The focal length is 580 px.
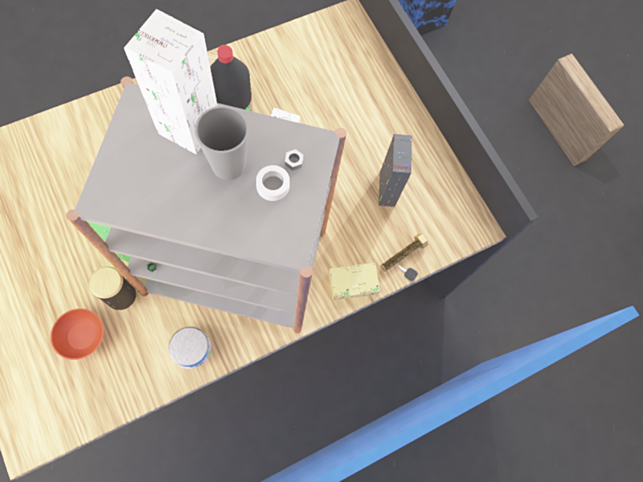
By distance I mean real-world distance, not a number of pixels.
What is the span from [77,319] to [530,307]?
144.0 cm

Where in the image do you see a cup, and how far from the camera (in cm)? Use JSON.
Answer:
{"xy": [223, 136], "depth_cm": 84.3}

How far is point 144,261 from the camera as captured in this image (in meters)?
1.125

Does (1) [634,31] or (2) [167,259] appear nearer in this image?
(2) [167,259]

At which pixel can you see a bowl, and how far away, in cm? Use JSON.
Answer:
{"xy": [76, 333], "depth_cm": 123.0}

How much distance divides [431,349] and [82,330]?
43.79 inches

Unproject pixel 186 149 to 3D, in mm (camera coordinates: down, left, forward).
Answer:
(-138, 205, 877)

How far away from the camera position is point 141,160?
867mm

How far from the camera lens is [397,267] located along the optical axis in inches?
52.35

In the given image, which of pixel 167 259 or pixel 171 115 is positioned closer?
pixel 171 115

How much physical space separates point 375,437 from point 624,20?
7.006 feet

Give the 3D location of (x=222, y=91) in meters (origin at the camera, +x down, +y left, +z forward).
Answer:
(-0.305, 0.202, 1.178)

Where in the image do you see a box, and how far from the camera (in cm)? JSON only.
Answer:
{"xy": [354, 281], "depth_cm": 128.5}

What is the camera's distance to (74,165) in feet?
4.457

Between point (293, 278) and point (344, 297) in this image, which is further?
point (344, 297)

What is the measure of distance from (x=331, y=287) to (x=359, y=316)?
25.82 inches

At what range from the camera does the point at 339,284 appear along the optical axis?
4.199ft

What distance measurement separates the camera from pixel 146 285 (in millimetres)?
1262

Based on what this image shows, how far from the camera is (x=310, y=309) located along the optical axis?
1.284 meters

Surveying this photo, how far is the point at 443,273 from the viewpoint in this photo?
6.010ft
